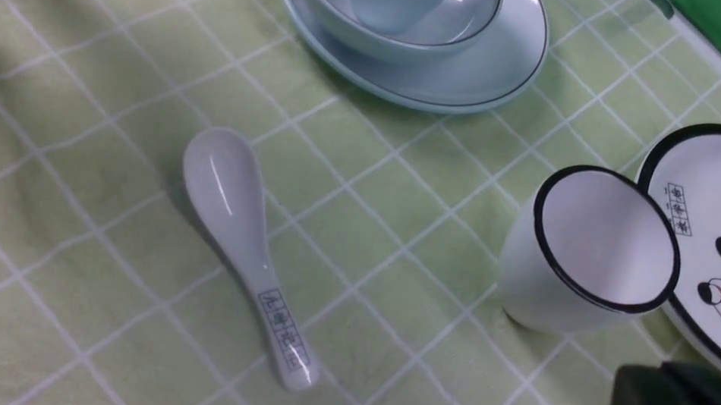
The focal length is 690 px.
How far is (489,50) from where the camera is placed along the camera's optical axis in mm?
468

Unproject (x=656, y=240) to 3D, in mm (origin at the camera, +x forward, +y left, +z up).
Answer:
(335, -148, -19)

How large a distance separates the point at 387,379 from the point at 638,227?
0.149m

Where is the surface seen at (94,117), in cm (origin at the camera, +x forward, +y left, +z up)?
(38.9, 14.3, 4.5)

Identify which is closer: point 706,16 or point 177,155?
point 177,155

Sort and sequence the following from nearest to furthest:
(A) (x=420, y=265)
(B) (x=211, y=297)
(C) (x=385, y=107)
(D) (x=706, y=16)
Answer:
(B) (x=211, y=297) → (A) (x=420, y=265) → (C) (x=385, y=107) → (D) (x=706, y=16)

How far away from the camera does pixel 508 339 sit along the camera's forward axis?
0.372 m

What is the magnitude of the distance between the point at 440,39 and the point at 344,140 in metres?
0.088

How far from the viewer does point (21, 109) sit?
380mm

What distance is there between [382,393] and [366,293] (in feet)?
0.179

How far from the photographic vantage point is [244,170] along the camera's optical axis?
0.362 m

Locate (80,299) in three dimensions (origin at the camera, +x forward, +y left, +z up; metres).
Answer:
(0.333, 0.131, -0.046)

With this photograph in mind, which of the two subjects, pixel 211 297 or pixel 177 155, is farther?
pixel 177 155

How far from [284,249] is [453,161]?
0.124 m

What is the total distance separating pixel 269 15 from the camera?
458mm

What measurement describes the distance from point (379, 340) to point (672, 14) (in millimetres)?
385

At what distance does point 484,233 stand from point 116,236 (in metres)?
0.201

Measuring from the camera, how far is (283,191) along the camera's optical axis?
0.390 meters

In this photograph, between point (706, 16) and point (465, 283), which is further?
point (706, 16)

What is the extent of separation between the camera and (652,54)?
524mm

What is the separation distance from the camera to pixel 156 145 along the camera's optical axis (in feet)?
1.270

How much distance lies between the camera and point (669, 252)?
32.8 cm

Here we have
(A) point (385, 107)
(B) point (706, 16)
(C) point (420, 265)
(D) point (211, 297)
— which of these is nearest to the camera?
(D) point (211, 297)
